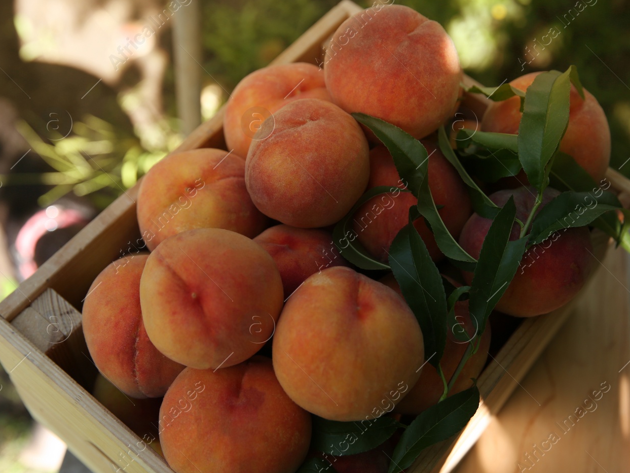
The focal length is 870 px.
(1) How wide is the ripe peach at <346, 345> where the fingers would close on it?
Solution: 0.071 m
